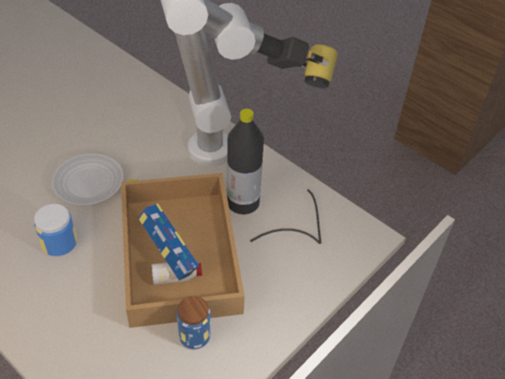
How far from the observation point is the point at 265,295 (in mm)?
1550

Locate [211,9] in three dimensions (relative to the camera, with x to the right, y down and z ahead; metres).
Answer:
(-0.095, -0.413, 1.509)

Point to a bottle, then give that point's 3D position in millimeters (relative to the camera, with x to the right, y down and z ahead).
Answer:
[245,165], at (-18, -58, 1577)

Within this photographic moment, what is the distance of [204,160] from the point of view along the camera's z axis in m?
1.803

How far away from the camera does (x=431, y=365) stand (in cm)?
239.9

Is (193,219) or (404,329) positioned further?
(404,329)

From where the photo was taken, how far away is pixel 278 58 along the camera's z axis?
65.27 inches

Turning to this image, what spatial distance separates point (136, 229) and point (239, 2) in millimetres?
2606

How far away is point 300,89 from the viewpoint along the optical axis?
11.247ft

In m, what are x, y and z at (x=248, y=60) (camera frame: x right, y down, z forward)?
(-0.019, -0.701, 3.579)

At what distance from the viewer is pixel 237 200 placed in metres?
1.678

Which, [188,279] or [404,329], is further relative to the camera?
[404,329]

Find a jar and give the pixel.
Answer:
(55, 230)

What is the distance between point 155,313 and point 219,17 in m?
0.691

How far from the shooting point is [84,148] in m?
1.856

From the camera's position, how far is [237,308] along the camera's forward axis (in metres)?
1.491

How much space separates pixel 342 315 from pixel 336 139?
0.982 meters

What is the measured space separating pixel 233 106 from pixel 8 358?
6.896 ft

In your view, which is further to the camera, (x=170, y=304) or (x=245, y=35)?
(x=245, y=35)
